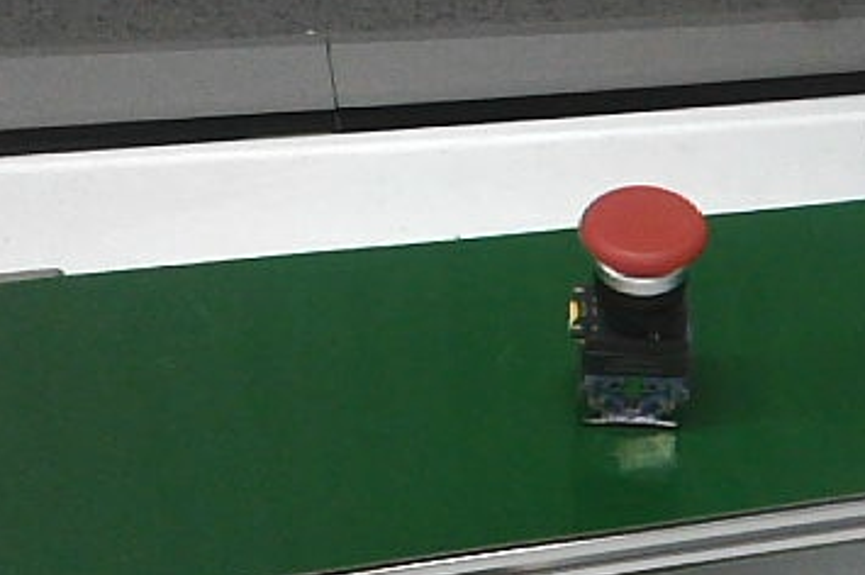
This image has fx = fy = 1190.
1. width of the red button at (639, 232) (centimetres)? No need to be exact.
~4 centimetres.
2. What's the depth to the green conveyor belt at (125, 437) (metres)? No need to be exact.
~0.39 metres.
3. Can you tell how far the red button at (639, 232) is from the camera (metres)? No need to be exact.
~0.35 metres.
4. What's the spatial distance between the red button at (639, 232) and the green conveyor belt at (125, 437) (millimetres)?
~180 millimetres.
